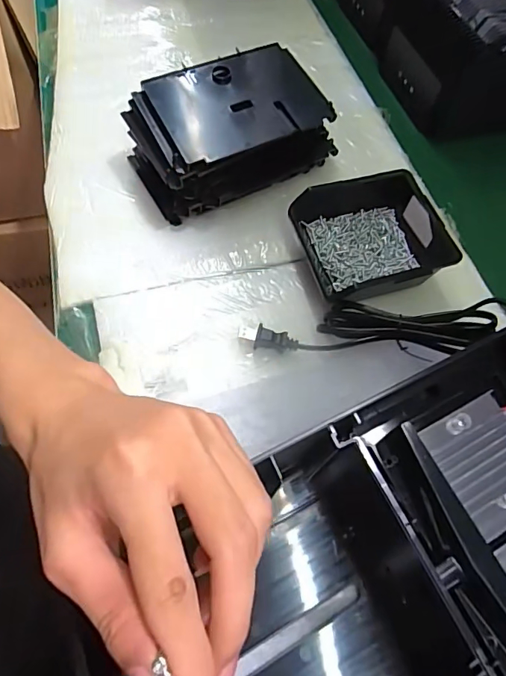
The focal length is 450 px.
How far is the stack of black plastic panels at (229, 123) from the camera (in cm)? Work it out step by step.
Edge pixels: (133, 166), (319, 89)
Real size ≈ 22.3 cm
Size in the image = √((319 - 133)² + (166 - 89)²) = 201 px
Distance = focal length × real size / size in the image = 450 × 22.3 / 201 = 49.9 cm
